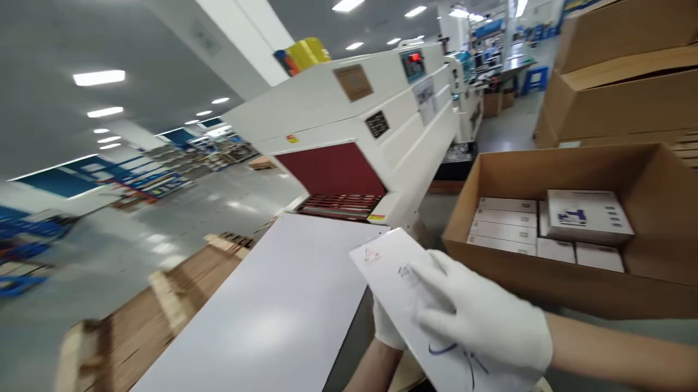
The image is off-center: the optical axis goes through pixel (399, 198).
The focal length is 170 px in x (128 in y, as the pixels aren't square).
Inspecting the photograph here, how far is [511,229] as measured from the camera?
2.761ft

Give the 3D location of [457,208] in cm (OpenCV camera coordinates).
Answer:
(19.6, 4.3, 57.9)

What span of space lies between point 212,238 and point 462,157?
3006 millimetres

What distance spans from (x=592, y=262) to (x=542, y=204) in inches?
15.61

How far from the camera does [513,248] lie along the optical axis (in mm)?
770

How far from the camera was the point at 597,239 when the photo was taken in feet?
2.172

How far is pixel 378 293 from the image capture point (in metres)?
0.248

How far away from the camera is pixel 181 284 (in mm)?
1728

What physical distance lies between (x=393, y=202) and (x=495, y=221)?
0.584m

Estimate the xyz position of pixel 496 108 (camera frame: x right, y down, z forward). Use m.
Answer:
(1.502, -1.857, 2.663)

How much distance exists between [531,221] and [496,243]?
0.242m

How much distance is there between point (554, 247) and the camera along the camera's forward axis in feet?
2.396

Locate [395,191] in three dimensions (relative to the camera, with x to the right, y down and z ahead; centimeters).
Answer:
(-1.6, -3.7, 68.9)

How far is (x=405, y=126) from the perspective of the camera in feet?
2.261

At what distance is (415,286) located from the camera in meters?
0.250

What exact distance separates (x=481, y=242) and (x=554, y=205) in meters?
0.386

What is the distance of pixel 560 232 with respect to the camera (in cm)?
70.5
